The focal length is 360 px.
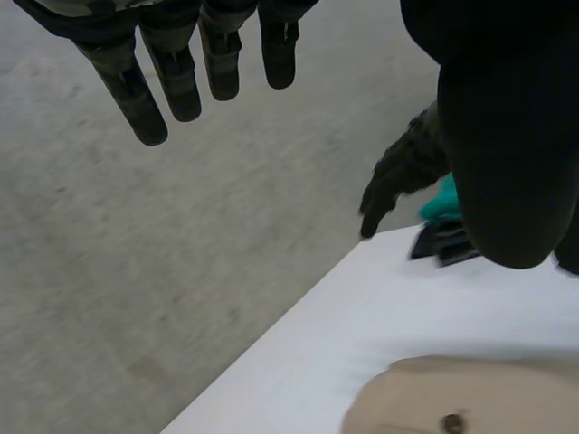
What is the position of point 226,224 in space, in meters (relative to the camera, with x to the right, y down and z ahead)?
(-0.132, 0.009, 0.735)

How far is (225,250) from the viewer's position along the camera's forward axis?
723 mm

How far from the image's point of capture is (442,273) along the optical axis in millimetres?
575

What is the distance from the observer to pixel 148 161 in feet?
2.18

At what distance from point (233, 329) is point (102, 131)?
44.1 centimetres

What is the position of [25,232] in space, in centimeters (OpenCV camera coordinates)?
(-40.1, 1.9, 53.3)

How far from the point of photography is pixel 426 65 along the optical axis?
4.445ft

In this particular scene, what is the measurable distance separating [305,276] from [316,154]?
31.8 cm

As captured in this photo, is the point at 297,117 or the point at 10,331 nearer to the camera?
the point at 10,331

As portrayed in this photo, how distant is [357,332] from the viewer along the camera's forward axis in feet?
1.80

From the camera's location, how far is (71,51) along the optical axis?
2.026ft

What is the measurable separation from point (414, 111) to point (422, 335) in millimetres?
984

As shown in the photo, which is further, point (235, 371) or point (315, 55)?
point (315, 55)

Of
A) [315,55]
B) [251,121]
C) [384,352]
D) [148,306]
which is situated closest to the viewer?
[384,352]

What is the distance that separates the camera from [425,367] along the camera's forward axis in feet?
1.30

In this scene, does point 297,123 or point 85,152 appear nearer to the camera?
point 85,152

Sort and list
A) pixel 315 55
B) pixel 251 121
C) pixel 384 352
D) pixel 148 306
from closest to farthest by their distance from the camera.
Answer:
pixel 384 352, pixel 148 306, pixel 251 121, pixel 315 55

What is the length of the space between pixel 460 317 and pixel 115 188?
1.901 ft

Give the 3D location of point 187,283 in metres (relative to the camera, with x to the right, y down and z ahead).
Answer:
(-0.193, 0.119, 0.665)

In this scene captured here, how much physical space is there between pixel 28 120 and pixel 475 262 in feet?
2.44

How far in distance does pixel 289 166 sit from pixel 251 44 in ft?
1.02

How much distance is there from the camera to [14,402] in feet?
1.61

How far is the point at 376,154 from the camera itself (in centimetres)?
107.3
